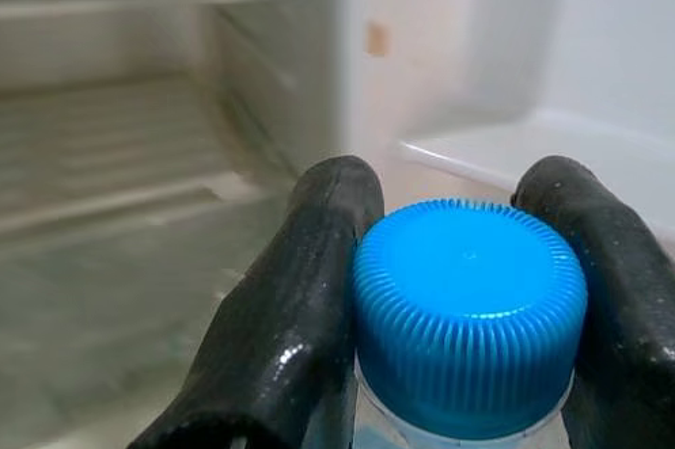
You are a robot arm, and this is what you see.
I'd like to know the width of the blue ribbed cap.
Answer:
I'd put it at 27 millimetres.
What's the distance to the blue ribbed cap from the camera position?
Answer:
I'd estimate 65 millimetres.
